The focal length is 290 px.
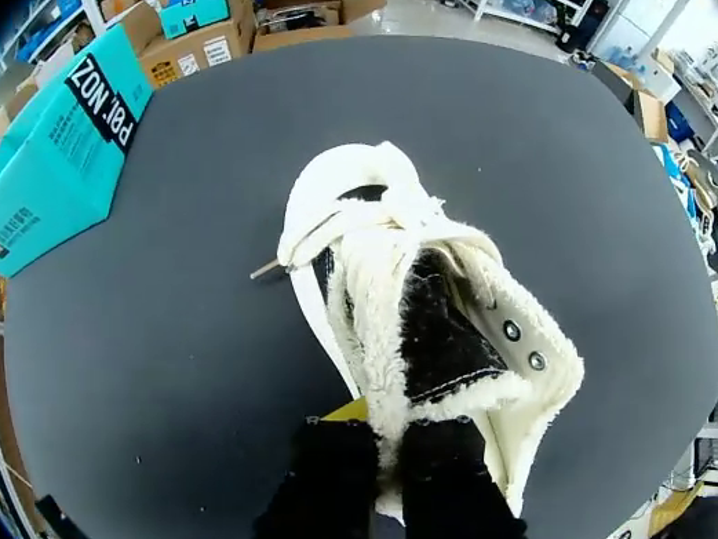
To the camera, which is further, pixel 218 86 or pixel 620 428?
pixel 218 86

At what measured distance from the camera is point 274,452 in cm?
16.4

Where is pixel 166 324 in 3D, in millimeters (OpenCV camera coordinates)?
(-154, 40, 191)

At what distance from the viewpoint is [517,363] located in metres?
0.095

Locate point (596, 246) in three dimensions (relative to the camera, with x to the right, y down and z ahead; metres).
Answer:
(0.231, -0.027, 0.217)

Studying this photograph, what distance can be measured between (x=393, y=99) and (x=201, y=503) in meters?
0.408

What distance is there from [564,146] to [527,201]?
126mm

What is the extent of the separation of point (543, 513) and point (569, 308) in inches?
7.21

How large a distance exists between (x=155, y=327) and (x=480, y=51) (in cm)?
52.6

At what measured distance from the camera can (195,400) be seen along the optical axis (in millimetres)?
174

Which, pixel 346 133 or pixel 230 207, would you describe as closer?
pixel 230 207

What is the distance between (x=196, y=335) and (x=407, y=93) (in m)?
0.305

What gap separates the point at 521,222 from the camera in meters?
0.221

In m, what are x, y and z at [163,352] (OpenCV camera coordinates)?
(-0.156, 0.061, 0.184)

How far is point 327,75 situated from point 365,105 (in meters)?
0.077

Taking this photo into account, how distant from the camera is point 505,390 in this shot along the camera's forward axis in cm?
8.8

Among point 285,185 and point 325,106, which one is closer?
point 285,185

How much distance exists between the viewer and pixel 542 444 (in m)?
0.161

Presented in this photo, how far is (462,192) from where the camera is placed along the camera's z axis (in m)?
0.229

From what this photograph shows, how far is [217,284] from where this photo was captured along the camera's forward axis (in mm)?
202

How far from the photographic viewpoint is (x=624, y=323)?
19.1 cm
